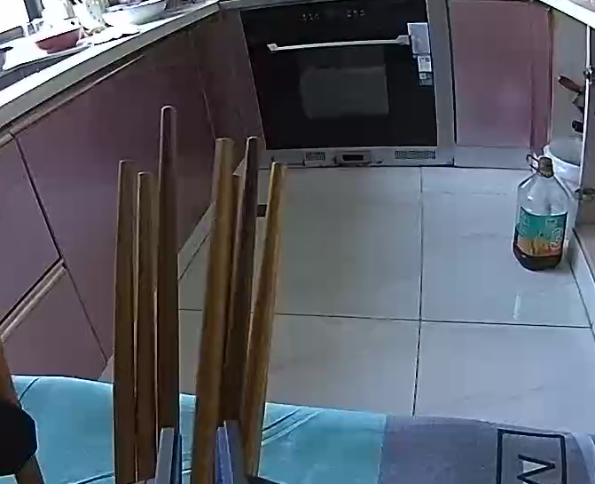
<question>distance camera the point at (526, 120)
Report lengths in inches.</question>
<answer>81 in</answer>
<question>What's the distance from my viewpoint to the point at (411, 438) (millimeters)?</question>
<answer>272 mm</answer>
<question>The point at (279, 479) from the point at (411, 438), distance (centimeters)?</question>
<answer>7 cm</answer>
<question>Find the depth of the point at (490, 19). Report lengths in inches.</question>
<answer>74 in</answer>
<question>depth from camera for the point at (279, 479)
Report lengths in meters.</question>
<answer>0.26 m</answer>
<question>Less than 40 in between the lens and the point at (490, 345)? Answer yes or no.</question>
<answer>no</answer>
